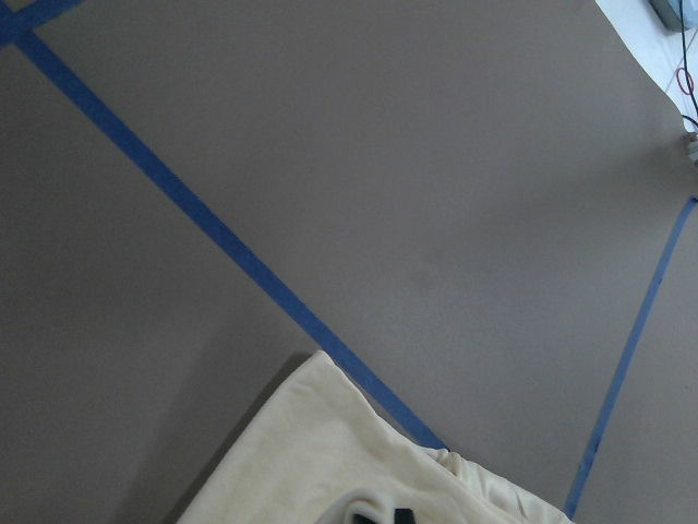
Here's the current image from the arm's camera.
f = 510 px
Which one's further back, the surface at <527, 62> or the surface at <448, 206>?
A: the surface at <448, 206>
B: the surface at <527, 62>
B
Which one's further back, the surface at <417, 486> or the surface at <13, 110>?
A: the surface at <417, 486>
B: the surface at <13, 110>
A
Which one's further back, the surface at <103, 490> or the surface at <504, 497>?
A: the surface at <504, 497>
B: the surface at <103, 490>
A
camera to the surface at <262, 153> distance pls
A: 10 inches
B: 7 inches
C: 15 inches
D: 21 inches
A
